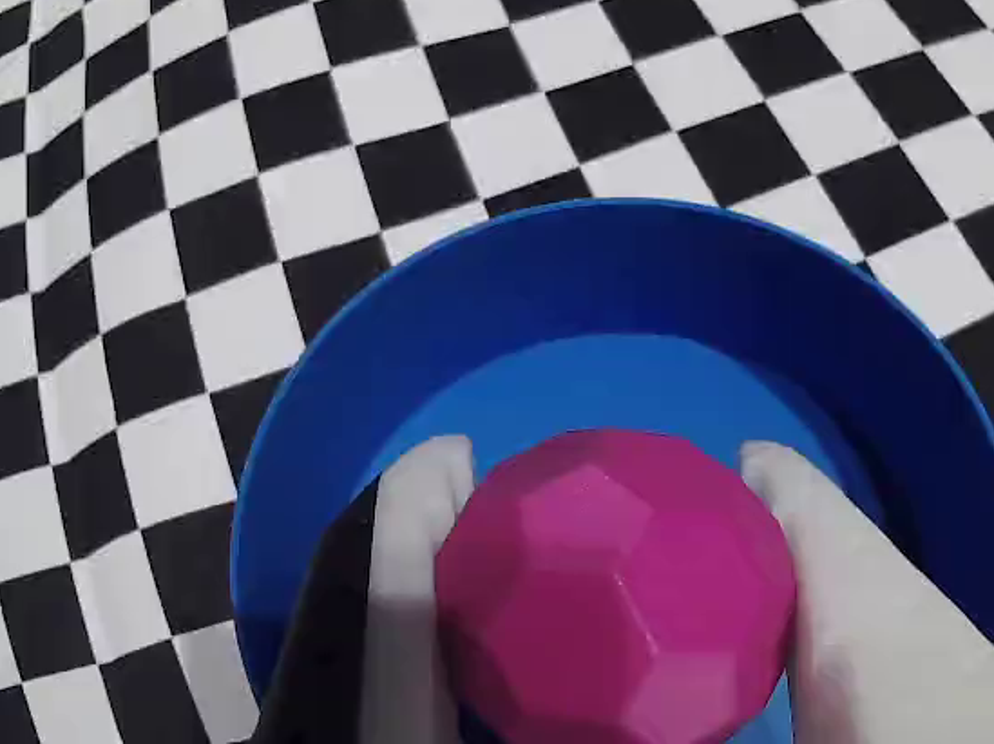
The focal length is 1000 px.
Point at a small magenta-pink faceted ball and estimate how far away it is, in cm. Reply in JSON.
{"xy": [616, 576], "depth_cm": 7.5}
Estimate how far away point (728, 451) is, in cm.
16.3
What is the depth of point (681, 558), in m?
0.08
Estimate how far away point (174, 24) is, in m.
0.20
